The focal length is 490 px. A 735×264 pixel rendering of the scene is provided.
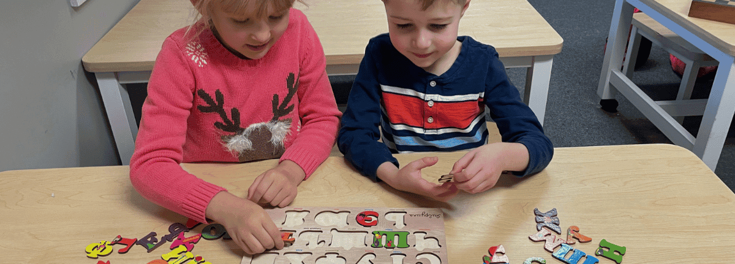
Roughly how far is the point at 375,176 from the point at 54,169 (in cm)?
55

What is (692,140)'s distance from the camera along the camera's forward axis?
1626 mm

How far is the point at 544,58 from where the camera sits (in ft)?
4.07

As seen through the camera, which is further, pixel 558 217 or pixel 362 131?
pixel 362 131

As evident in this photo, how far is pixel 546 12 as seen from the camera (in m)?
3.29

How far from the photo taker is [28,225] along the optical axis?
704 mm

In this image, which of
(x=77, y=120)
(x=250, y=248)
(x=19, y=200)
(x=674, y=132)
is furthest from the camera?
(x=674, y=132)

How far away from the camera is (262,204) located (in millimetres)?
734

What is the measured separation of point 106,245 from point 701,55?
2029mm

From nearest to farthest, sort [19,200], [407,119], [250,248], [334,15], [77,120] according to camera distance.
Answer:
[250,248] < [19,200] < [407,119] < [77,120] < [334,15]

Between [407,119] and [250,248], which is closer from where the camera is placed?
[250,248]

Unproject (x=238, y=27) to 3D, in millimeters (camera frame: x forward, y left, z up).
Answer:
(743, 197, 158)

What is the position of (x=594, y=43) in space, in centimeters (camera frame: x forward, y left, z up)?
(283, -132, 51)

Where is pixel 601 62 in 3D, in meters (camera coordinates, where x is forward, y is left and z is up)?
(2.64, -1.27, 0.38)

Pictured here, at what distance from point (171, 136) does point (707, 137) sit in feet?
5.05

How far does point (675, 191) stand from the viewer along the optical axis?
2.37ft

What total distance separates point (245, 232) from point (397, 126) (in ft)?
1.42

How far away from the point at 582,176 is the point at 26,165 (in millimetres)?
1058

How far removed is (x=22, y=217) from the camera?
2.37ft

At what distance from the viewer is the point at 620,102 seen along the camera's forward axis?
2297 mm

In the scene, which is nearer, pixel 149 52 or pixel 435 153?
pixel 435 153

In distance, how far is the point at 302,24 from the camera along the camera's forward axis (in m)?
0.96

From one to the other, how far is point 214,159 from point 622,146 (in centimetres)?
76
